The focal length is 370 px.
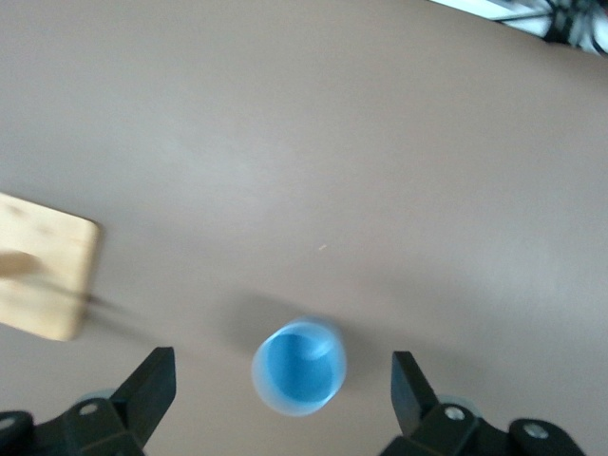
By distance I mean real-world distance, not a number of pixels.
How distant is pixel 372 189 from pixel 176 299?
278 mm

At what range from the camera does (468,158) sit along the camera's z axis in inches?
16.80

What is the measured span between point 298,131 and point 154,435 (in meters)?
0.42

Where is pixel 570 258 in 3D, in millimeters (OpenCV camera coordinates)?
(303, 31, 420)

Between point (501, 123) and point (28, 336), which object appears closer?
point (501, 123)

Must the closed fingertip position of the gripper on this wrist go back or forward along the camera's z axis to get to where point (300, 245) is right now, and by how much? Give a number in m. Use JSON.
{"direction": "forward", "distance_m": 0.281}

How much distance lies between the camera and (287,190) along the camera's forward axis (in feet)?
1.46

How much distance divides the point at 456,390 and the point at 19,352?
556mm

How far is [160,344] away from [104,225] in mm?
167

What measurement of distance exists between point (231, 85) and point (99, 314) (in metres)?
0.33

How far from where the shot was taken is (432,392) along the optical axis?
120 mm

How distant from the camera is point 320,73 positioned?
0.44m

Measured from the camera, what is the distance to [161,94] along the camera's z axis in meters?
0.46

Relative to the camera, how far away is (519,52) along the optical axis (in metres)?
0.42

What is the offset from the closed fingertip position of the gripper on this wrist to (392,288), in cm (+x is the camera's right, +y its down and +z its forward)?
(11.2, 0.4, 27.3)

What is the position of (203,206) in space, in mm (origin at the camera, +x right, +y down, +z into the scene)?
(-127, -31, 454)

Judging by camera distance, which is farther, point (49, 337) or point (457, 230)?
point (49, 337)

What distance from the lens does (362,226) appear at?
17.26 inches

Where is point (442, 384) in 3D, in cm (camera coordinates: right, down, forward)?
(16.0, 18.1, 43.4)

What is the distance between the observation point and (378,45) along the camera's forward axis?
17.04 inches

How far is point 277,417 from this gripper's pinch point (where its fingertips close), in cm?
33.3

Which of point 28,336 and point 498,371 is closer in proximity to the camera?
point 498,371

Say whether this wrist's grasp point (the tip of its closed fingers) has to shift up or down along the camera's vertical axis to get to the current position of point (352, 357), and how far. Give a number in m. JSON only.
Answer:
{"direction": "down", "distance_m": 0.089}

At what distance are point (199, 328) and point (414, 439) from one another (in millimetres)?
404

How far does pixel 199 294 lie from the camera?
45.7 cm
